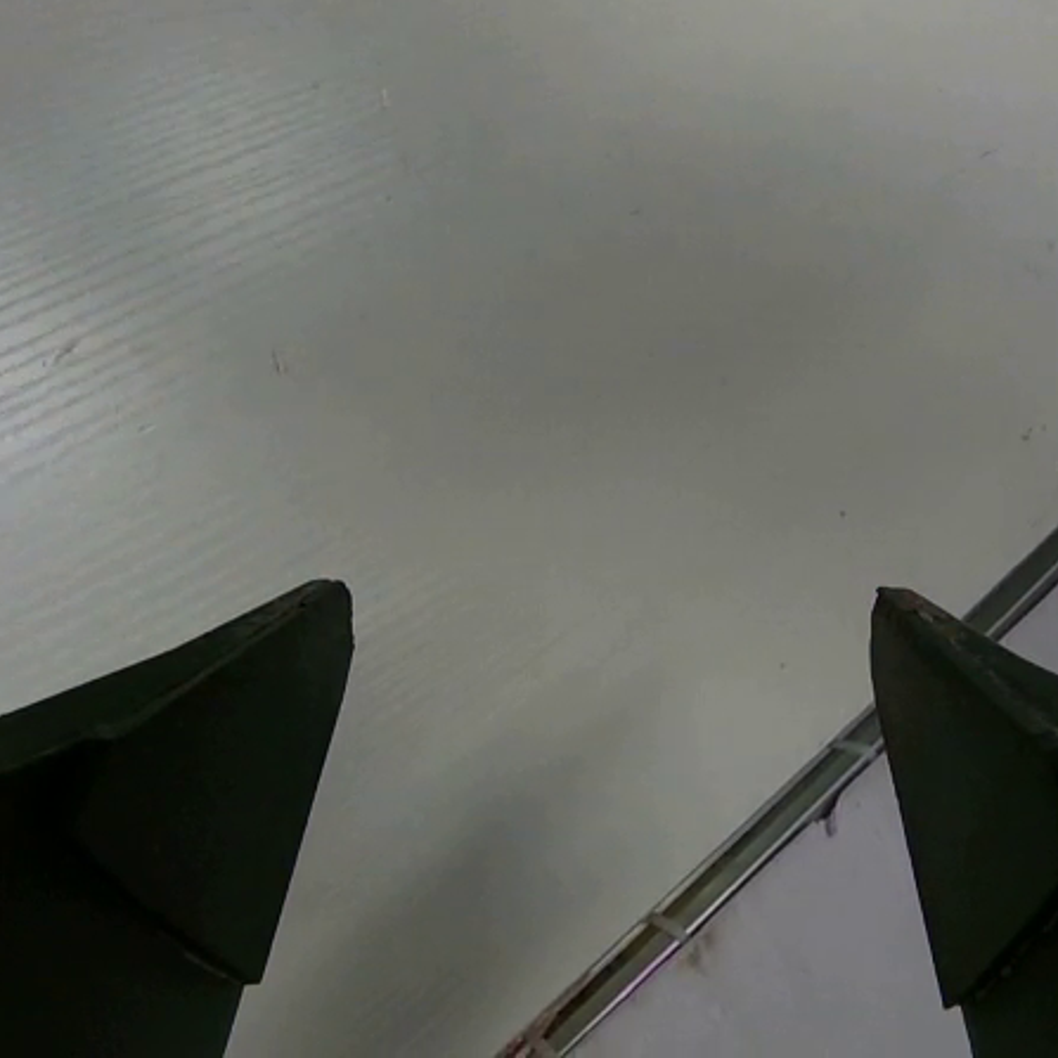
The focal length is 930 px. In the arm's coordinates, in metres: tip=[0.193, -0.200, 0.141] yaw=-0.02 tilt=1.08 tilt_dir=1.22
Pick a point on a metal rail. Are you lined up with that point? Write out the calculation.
Metal rail: pixel (1037, 585)
Spot straight below the gripper: (386, 599)
Offset right in the picture ≈ 0.271 m
Offset up in the picture ≈ 0.005 m
Picture right, in the arm's axes = (cos(yaw), sin(yaw)) = (cos(-0.02), sin(-0.02)) = (1.000, -0.020)
Picture up, in the arm's axes = (-sin(yaw), cos(yaw)) = (0.020, 1.000)
Move = offset right * picture right + offset up * picture up = 0.271 * (1.000, -0.020) + 0.005 * (0.020, 1.000) = (0.271, 0.000) m
Target = tip + move = (0.193, -0.200) + (0.271, 0.000) = (0.464, -0.200) m
Length of the move = sqrt(0.271^2 + 0.000^2) = 0.271 m
Lined up (within 0.02 m)? 0.271 >= 0.02, so no
